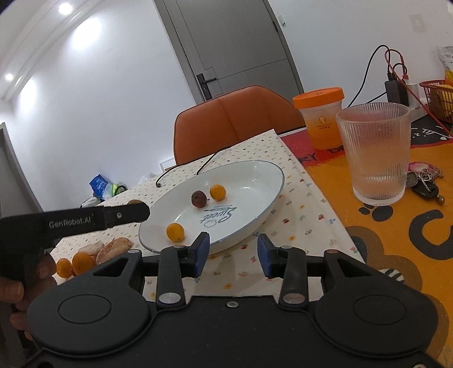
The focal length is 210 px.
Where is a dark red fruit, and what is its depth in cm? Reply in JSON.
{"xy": [198, 197], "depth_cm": 32.2}
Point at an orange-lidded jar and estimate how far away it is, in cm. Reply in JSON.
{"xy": [318, 106], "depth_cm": 32.9}
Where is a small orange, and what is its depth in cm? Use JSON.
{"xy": [82, 261], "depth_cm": 25.5}
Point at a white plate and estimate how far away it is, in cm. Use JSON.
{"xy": [254, 184], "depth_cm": 31.2}
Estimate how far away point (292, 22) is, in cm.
110.8
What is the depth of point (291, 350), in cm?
3.7
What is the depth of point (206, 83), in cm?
157.4
